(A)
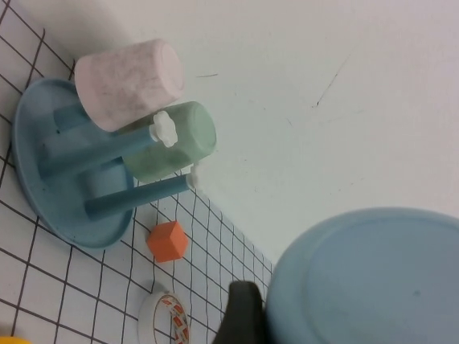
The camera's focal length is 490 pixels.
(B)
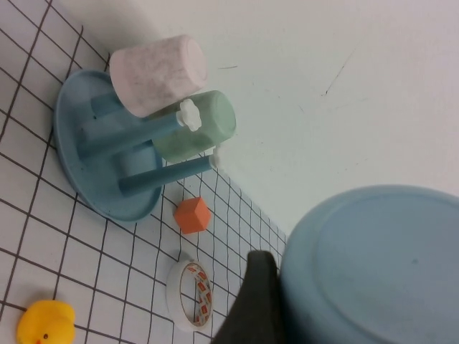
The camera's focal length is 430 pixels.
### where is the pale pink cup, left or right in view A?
left

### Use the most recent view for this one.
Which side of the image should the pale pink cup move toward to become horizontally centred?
right

